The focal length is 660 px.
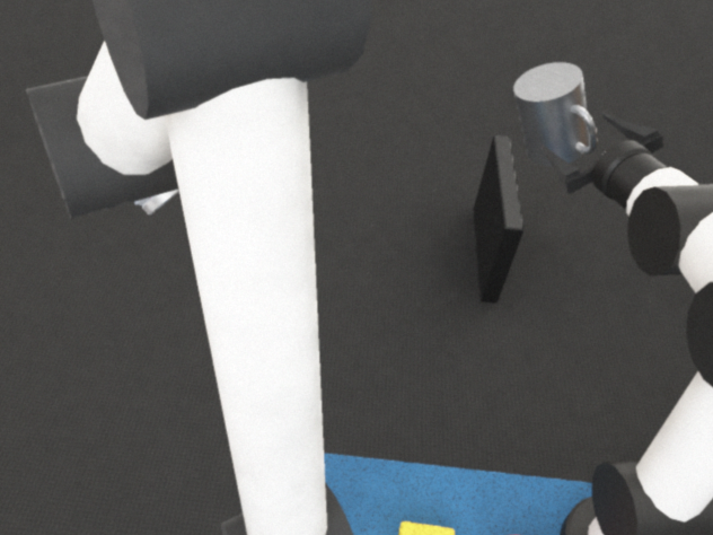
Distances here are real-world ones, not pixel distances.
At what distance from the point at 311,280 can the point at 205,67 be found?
0.175m

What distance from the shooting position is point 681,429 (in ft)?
2.096

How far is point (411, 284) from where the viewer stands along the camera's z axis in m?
2.155

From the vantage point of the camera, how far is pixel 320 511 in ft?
1.975

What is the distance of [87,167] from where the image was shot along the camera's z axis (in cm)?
47.0

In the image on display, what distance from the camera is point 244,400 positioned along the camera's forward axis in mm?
467

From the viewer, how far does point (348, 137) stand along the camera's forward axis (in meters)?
2.674

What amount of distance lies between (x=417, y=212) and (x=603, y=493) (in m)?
1.698

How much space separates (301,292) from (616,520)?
1.698 ft

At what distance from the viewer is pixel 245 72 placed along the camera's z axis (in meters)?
0.305

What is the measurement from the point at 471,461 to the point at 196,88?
1.610 meters

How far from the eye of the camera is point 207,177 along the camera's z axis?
34.9 centimetres

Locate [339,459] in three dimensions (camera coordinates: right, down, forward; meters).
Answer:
(-0.025, 0.266, 0.914)

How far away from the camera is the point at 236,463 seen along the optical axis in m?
0.544

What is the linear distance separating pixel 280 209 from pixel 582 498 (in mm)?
728

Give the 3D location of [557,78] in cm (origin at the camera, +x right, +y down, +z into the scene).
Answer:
(26.9, -25.3, 89.7)

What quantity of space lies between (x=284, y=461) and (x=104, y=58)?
1.043 feet

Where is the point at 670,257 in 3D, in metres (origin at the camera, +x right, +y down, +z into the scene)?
(0.318, -0.010, 0.683)
